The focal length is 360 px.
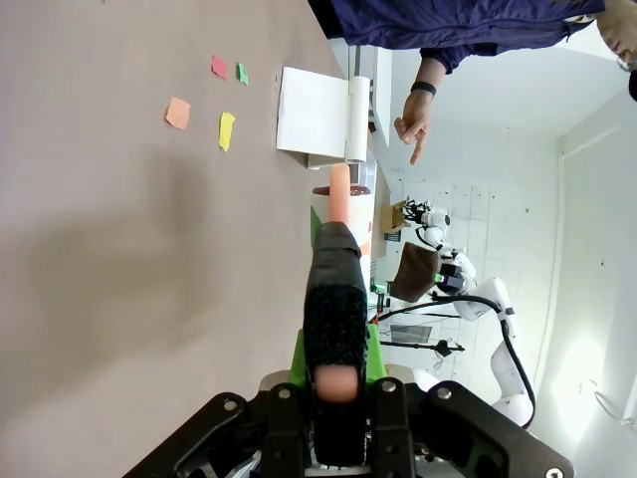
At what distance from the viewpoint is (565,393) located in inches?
113.91

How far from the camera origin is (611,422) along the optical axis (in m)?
1.905

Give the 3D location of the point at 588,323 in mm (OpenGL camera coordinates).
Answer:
(2434, -608, -2682)

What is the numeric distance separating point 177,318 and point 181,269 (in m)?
0.036

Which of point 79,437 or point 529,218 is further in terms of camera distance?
point 529,218

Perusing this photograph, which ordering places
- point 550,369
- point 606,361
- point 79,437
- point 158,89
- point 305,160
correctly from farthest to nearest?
point 550,369, point 606,361, point 305,160, point 158,89, point 79,437

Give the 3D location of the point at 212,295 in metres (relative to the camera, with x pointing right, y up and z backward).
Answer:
(-0.095, -0.032, -0.290)

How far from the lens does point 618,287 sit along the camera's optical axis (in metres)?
2.210

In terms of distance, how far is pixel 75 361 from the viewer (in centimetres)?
15.2

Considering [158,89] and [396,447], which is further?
[158,89]

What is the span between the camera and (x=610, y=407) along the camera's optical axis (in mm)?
1978

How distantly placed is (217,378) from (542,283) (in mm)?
4427

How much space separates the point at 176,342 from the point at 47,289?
0.393 ft

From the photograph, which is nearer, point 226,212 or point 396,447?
point 396,447

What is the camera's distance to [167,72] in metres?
0.199

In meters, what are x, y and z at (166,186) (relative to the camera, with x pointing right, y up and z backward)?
(-0.106, 0.047, -0.220)

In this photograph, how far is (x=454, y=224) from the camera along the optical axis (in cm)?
417.5

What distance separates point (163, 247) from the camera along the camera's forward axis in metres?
0.223

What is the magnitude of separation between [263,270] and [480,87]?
343.2cm

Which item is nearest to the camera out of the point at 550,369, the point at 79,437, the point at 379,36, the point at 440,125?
the point at 79,437

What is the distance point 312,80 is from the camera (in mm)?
396

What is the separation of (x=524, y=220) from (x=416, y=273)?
363.4cm

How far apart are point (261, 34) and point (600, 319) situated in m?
3.350
